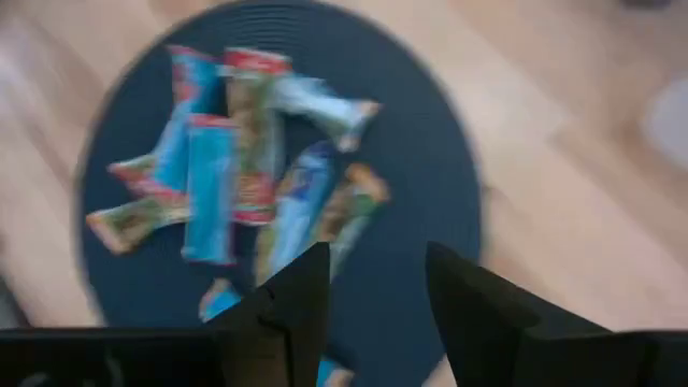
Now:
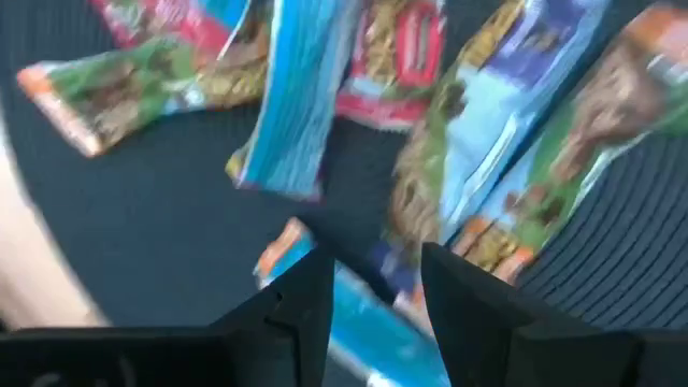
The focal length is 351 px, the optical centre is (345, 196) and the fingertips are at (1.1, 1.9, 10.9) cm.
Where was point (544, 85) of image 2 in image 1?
[310, 201]
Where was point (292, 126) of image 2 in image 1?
[207, 228]
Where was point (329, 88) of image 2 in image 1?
[224, 209]
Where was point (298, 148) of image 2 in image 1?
[214, 237]
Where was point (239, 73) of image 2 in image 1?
[188, 206]
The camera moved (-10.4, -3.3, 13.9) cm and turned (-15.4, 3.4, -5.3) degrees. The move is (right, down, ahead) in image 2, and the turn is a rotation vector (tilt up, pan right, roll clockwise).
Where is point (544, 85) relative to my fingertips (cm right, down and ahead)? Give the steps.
In image 1: (310, 201)
Lens distortion: small
With the camera's turn undone = (310, 201) rotated by (15.4, -3.4, 5.3) degrees = (291, 100)
Parallax in x = 291 - 544 = -253 px
Pixels from centre = 291 - 345 = -54 px
Depth = (focal length * move right - pixels from centre * move ahead) / parallax = (351 * (-10.4) - (-54) * 13.9) / (-253) = (-3650.4 - (-750.6)) / (-253) = -2899.8 / (-253) = 11.5 cm
Right of the camera = (x - centre x) * depth / focal length = (544 - 345) * 11.5 / 351 = 6.5 cm
Down from the camera = (y - centre y) * depth / focal length = (85 - 196) * 11.5 / 351 = -3.6 cm
Offset = (right, down, depth) - fingertips = (6.5, -3.6, 11.5) - (1.1, 1.9, 10.9) = (5.4, -5.5, 0.6) cm
Between the fingers? no
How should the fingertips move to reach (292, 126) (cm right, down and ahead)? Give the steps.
In image 1: (207, 228)
Lens distortion: small
With the camera's turn undone = (207, 228) rotated by (15.4, -3.4, 5.3) degrees = (182, 118)
Parallax in x = 182 - 292 = -110 px
Pixels from centre = 182 - 345 = -163 px
Depth = (focal length * move right - pixels from centre * move ahead) / parallax = (351 * (-10.4) - (-163) * 13.9) / (-110) = (-3650.4 - (-2265.7)) / (-110) = -1384.7 / (-110) = 12.6 cm
Right of the camera = (x - centre x) * depth / focal length = (292 - 345) * 12.6 / 351 = -1.9 cm
Down from the camera = (y - centre y) * depth / focal length = (126 - 196) * 12.6 / 351 = -2.5 cm
Offset = (right, down, depth) - fingertips = (-1.9, -2.5, 12.6) - (1.1, 1.9, 10.9) = (-3.0, -4.4, 1.7) cm
Between the fingers? no
